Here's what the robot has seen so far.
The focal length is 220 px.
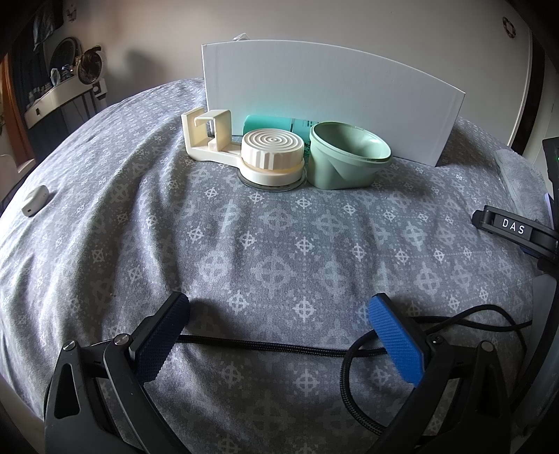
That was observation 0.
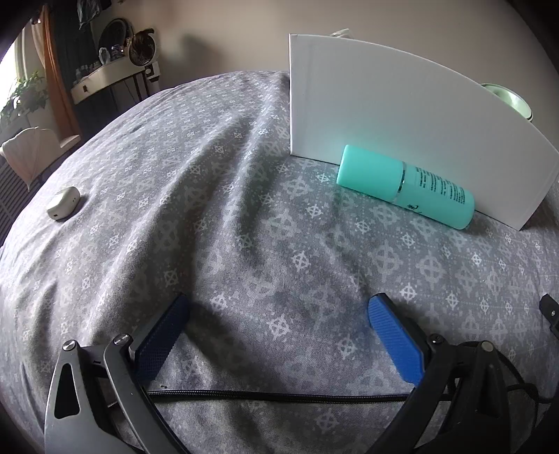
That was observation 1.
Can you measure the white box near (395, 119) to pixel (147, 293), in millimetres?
About 212 millimeters.
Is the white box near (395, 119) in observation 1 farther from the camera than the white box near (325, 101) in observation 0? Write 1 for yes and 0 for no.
0
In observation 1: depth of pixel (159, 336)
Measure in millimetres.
About 79 millimeters.
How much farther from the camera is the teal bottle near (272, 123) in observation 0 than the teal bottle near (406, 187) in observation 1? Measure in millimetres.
53 millimeters.
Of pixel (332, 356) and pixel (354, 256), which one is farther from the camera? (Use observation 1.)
Pixel (354, 256).
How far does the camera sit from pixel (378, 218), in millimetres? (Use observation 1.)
About 147 millimeters.
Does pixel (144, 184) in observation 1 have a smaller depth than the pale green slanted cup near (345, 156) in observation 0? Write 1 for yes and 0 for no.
0
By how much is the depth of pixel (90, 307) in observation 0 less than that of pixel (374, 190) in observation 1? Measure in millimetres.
48 millimeters.
